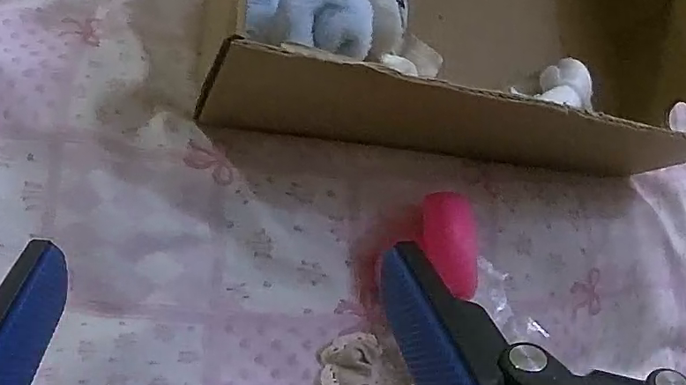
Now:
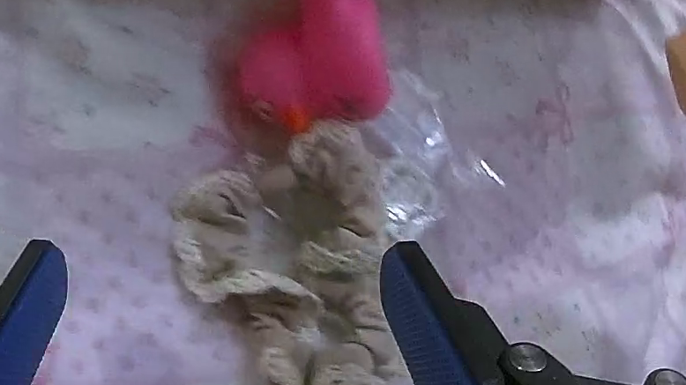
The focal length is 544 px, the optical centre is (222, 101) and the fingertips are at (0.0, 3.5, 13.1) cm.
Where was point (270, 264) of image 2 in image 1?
out of view
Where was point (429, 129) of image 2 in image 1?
[498, 301]
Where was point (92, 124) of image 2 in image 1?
[269, 294]
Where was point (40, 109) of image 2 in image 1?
[233, 281]
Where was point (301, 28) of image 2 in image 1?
[421, 240]
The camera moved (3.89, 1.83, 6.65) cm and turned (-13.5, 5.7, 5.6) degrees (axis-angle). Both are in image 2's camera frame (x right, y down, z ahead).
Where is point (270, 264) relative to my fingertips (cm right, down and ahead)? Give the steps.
Match in image 1: out of view, so can't triangulate
Depth ≈ 14.2 cm
Right of the camera ≈ 1.3 cm
Down from the camera ≈ 4.4 cm
Offset = (right, down, depth) − fingertips = (1.3, 4.4, 14.2) − (0.0, 3.5, 13.1) = (1.3, 0.9, 1.1) cm
Between the fingers? maybe
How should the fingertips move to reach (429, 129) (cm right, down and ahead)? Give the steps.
Match in image 1: (498, 301)
Lens distortion: too large to triangulate
Depth ≈ 17.0 cm
Right of the camera ≈ 6.8 cm
Down from the camera ≈ 0.9 cm
Offset = (right, down, depth) − fingertips = (6.8, 0.9, 17.0) − (0.0, 3.5, 13.1) = (6.8, -2.6, 3.9) cm
Between the fingers? no
